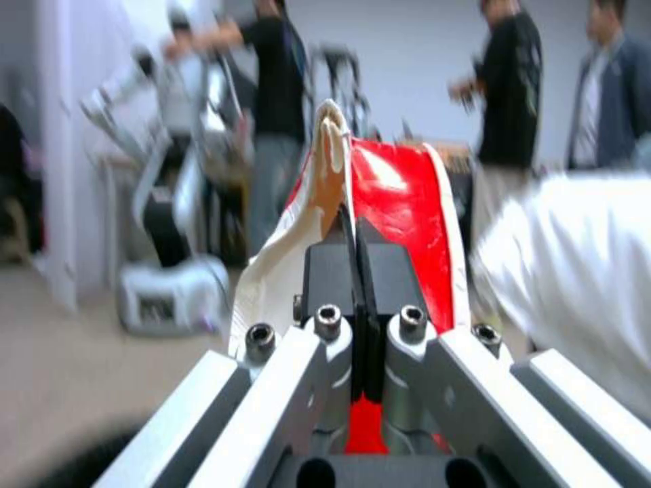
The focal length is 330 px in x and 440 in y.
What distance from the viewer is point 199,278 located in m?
1.57

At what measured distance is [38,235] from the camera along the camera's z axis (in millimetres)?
2641

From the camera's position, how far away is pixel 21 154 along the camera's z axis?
8.552ft

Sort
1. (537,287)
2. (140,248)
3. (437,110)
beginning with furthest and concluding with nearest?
1. (437,110)
2. (140,248)
3. (537,287)

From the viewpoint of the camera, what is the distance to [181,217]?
1.51 meters

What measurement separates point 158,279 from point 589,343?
154.9 centimetres

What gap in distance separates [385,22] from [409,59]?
456 millimetres

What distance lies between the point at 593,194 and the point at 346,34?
13.331 ft

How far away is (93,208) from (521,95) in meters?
2.48

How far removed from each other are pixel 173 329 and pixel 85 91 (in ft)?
4.24

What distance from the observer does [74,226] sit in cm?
185.8

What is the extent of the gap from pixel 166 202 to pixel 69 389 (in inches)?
25.65

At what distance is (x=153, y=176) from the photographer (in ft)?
5.23

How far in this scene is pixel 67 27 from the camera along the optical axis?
5.840 feet

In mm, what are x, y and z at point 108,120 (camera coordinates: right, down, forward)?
(-1128, -485, 1685)

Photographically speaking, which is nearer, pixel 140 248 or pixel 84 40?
pixel 84 40

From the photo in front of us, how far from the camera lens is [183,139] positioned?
68.85 inches

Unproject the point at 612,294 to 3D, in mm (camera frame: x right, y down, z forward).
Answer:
(356, 46, 406)

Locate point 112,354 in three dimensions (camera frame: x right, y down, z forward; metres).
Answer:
(-0.889, 0.339, 1.356)

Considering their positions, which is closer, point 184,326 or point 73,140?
point 184,326

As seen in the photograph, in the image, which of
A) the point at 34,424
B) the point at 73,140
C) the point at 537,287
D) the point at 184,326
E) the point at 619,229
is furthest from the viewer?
the point at 73,140

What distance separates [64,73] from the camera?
69.13 inches

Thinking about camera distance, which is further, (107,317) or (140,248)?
(140,248)
